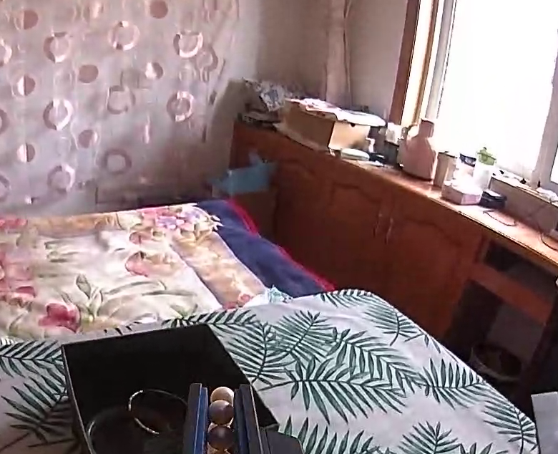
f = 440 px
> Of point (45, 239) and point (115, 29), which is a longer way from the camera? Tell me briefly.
I think point (115, 29).
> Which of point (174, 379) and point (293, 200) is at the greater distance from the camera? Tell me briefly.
Point (293, 200) is the farther one.
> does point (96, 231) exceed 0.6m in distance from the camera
yes
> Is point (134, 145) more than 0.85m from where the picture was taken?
yes
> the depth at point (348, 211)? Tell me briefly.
Roughly 1.80m from the viewpoint.
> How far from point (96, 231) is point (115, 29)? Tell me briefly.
1.10m or so.
